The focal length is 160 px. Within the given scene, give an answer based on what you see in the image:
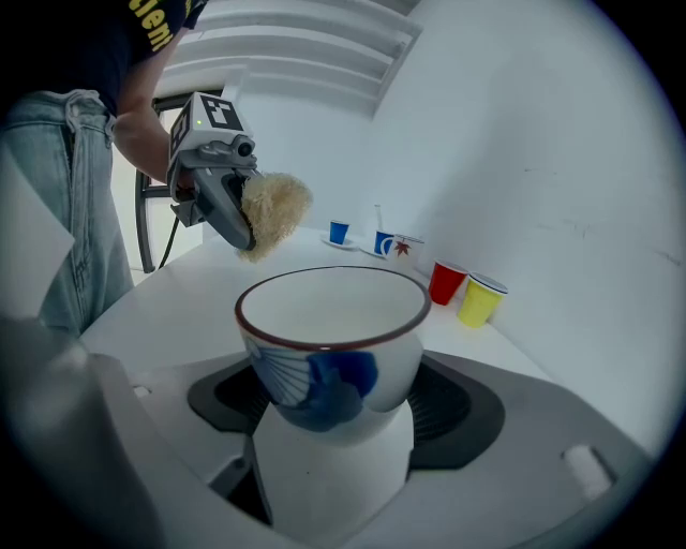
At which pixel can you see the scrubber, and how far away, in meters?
[273,209], 0.128 meters

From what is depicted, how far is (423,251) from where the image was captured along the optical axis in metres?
0.461

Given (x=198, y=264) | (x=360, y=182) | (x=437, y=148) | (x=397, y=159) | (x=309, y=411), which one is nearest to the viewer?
(x=309, y=411)

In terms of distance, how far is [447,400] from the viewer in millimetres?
45

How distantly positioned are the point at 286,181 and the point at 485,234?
390 mm

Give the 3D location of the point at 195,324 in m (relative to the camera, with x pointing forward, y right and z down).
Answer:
(0.137, -0.160, 0.059)

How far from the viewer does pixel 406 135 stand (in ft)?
1.768

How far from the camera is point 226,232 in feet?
0.436

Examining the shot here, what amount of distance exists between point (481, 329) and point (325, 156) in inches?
46.05

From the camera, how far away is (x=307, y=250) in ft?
1.515

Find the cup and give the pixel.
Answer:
[333,327]

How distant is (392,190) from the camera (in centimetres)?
64.5

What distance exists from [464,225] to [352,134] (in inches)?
39.72

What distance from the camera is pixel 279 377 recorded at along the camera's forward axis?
0.147 ft

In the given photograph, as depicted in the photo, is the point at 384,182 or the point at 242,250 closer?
the point at 242,250

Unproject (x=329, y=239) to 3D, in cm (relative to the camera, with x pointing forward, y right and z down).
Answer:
(60.2, -4.4, -11.9)

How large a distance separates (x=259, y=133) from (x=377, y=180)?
2.744 ft

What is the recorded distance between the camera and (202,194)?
0.120 meters

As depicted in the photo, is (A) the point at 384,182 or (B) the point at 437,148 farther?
(A) the point at 384,182
